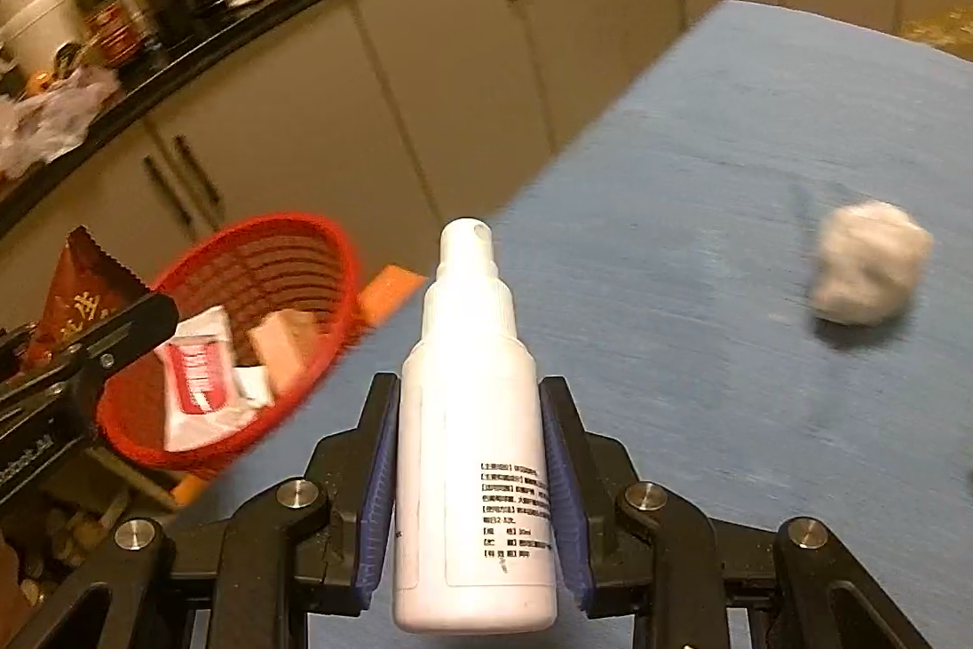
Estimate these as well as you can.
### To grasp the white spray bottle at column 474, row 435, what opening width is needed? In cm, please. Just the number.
2.7

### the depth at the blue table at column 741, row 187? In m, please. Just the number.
0.285

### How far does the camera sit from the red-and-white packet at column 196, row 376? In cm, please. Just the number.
33.6

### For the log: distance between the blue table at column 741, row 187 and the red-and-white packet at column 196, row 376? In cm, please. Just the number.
37.0

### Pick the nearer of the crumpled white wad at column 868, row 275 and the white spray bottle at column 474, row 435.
white spray bottle

